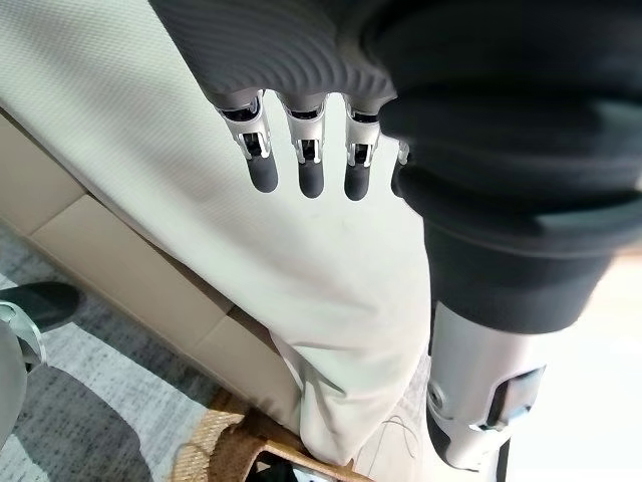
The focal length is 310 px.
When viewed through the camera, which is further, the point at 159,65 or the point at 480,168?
the point at 159,65

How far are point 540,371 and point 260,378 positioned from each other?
1.529 feet

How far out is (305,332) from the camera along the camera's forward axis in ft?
1.403

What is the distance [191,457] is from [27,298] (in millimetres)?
401

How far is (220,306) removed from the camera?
1.399 feet

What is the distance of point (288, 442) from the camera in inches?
21.73

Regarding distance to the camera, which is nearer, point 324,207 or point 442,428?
point 442,428

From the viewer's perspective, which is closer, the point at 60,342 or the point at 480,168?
the point at 480,168

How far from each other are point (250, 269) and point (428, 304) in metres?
0.271

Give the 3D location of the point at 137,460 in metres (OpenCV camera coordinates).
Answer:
(-0.346, 0.368, 0.573)

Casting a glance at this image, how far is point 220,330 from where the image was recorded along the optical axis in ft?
1.426

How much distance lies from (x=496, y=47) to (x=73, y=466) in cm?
74.1

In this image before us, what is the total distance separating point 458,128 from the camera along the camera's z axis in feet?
0.159

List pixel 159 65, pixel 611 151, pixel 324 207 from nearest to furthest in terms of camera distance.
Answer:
pixel 611 151, pixel 159 65, pixel 324 207

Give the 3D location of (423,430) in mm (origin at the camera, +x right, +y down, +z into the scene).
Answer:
(377, 669, 1225)

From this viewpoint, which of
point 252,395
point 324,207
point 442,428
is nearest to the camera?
point 442,428

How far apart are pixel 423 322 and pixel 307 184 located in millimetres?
366

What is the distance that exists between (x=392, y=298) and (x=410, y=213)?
0.392ft

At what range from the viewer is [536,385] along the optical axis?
6.5 cm

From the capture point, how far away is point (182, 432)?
62.9 centimetres

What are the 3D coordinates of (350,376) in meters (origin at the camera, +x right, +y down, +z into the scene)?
(0.034, 0.171, 0.456)

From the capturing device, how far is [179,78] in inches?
10.77

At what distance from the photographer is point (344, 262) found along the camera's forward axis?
386 mm
